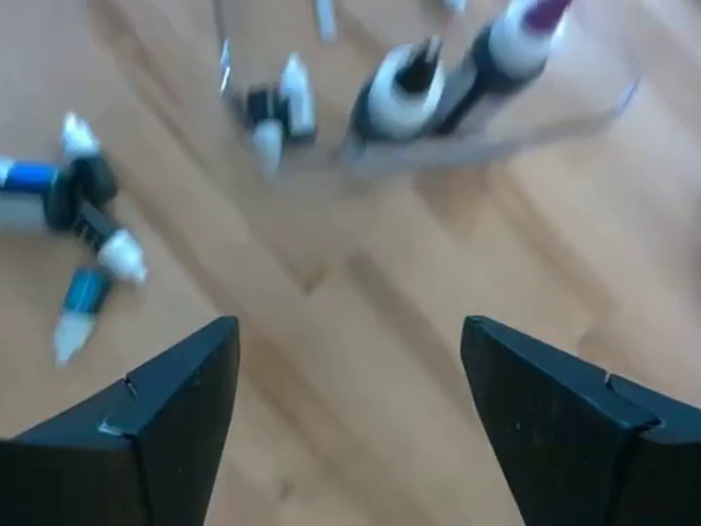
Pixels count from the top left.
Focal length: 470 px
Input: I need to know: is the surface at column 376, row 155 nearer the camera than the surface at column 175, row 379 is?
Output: Nope.
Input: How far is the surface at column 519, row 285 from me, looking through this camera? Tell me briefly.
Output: It's about 29.5 cm away.
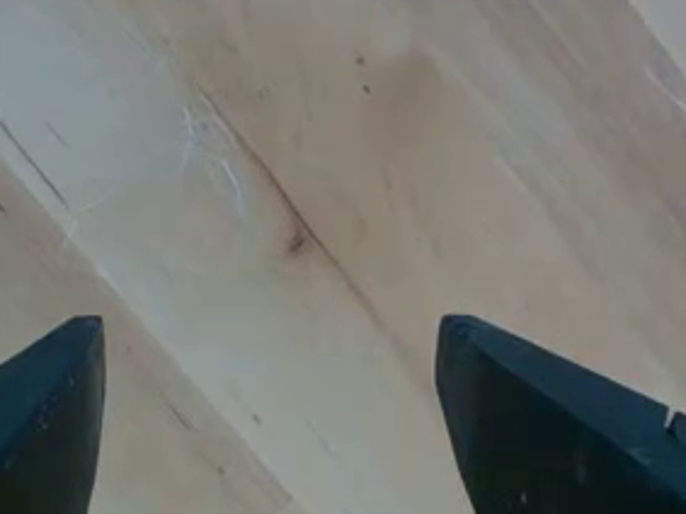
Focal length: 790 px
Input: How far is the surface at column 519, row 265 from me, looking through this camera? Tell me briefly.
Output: It's about 19.5 cm away.
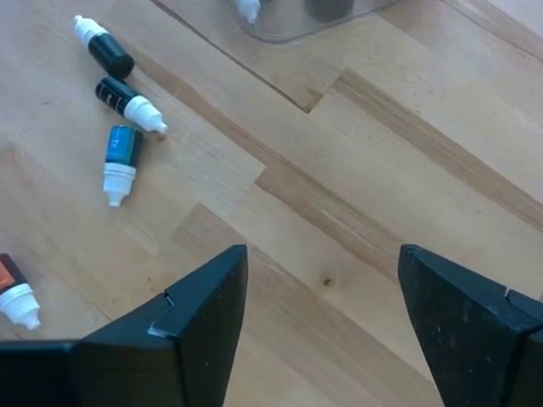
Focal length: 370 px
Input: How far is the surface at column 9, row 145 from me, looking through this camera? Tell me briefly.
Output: It's about 24.9 cm away.
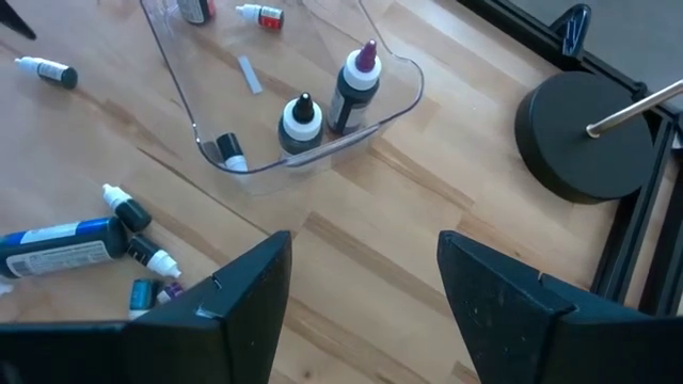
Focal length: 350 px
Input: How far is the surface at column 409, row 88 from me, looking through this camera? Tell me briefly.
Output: It's about 38.0 cm away.
